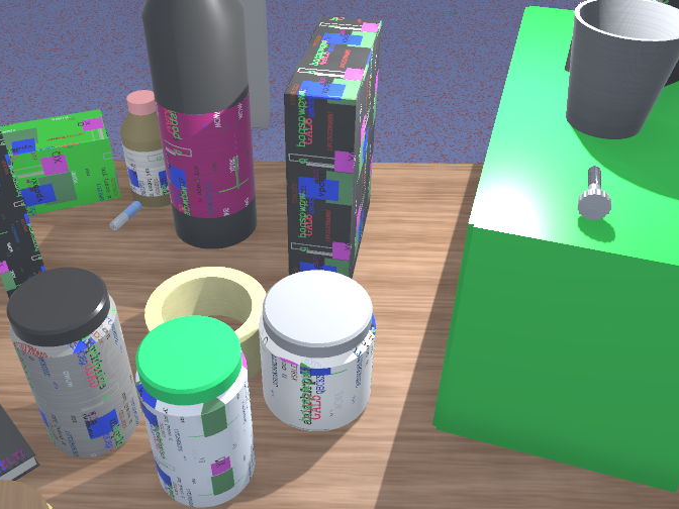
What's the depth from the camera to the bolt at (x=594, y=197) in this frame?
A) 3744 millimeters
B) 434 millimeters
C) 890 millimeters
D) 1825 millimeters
B
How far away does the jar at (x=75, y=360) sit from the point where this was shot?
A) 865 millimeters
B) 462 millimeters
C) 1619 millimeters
B
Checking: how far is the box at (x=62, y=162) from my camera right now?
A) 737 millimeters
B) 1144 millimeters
A
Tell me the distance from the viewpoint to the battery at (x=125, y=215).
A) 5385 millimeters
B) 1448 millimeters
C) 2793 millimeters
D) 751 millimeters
D
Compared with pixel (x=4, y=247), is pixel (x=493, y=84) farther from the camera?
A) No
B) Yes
B
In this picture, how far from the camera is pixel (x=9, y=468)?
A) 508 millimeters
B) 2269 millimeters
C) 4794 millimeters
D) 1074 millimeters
A
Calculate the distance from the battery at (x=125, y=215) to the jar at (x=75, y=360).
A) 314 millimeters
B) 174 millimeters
A
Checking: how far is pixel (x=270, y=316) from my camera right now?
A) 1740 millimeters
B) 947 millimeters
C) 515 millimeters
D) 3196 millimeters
C
